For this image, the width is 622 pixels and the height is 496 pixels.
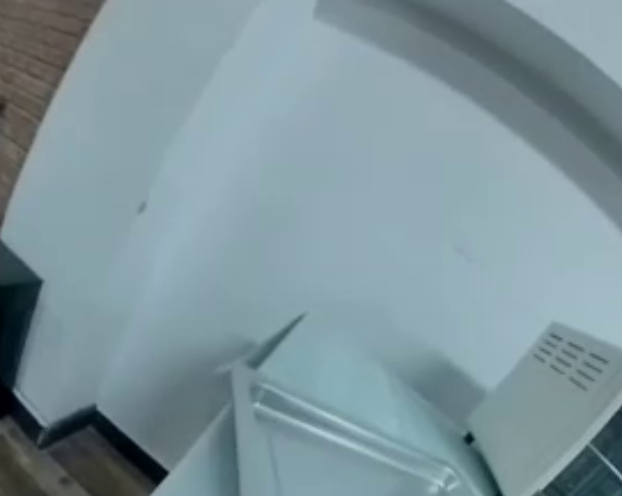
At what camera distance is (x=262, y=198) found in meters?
0.820

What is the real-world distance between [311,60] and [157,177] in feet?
1.477

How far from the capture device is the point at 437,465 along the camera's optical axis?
12.92 inches

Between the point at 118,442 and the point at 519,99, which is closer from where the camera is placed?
the point at 519,99

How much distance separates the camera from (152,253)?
2.579 ft

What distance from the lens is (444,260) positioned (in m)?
0.753

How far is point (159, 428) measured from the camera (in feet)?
2.759

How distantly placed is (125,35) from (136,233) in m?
0.457

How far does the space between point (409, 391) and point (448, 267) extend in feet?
0.934

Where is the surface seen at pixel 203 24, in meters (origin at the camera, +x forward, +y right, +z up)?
(0.662, -0.200, 0.465)

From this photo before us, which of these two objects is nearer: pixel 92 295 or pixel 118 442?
pixel 92 295

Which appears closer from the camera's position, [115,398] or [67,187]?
[67,187]

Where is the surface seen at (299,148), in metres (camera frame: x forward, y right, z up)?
(0.811, -0.023, 0.229)

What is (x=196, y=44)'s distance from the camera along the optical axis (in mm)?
662

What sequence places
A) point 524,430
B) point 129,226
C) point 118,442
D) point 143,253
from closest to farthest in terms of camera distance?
point 524,430 → point 129,226 → point 143,253 → point 118,442

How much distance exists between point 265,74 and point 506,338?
79.1 centimetres

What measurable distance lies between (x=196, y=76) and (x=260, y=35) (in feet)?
0.528

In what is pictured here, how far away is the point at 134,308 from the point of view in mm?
833

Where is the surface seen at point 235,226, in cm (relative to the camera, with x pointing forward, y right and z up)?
(82.8, -17.8, 5.6)

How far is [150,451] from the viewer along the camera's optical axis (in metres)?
0.843

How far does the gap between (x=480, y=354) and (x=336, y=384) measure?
1.544ft

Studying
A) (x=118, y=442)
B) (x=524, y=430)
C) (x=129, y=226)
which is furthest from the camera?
(x=118, y=442)

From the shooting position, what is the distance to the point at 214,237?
0.836 meters
